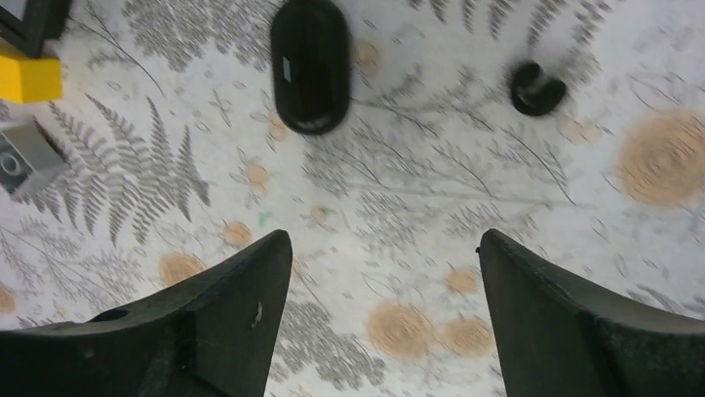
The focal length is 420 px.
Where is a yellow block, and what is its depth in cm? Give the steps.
Pixel: (11, 76)
Edge pixels: (6, 100), (20, 53)
Size in the image = √((20 - 6)² + (100 - 53)²) = 49 px
Physical size ≈ 2.7 cm
Distance = focal length × physical size / size in the image = 420 × 2.7 / 49 = 23.1 cm
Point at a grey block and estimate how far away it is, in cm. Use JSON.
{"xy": [22, 161], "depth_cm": 25.4}
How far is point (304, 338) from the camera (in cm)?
27.7
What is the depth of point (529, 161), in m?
0.211
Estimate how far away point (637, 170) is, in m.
0.202
